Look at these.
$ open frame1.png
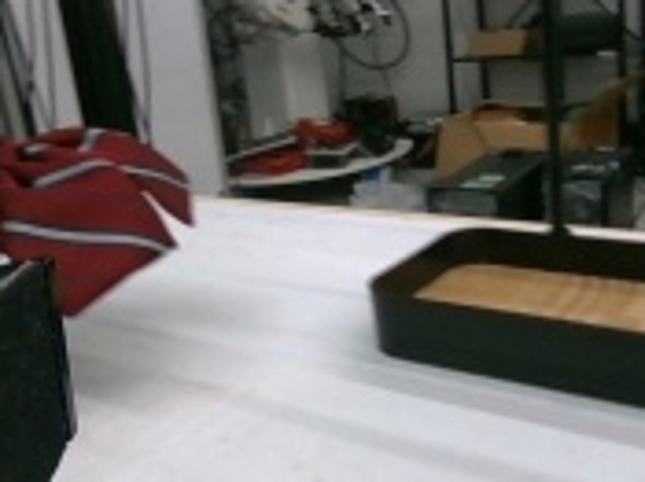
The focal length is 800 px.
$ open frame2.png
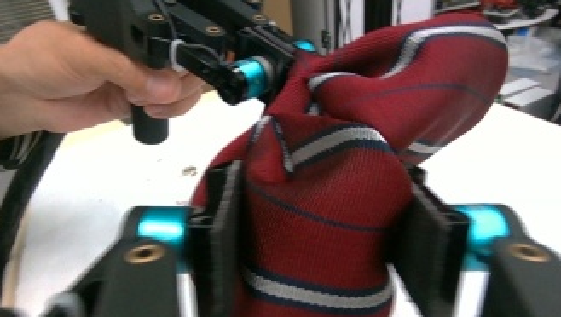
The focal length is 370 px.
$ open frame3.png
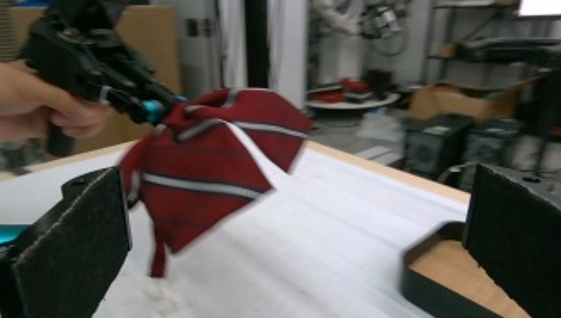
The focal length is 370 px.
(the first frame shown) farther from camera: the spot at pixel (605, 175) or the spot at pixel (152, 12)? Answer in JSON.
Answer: {"result": "spot at pixel (152, 12)"}
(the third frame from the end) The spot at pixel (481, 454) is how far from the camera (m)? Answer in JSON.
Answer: {"result_m": 0.27}
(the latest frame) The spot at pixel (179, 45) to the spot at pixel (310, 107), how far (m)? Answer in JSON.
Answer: {"result_m": 1.18}
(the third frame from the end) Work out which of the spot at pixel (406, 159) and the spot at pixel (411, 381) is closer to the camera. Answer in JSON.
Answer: {"result": "spot at pixel (411, 381)"}
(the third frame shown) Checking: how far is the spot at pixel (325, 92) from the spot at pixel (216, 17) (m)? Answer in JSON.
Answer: {"result_m": 1.76}
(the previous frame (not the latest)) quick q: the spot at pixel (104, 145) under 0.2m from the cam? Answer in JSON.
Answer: {"result": false}
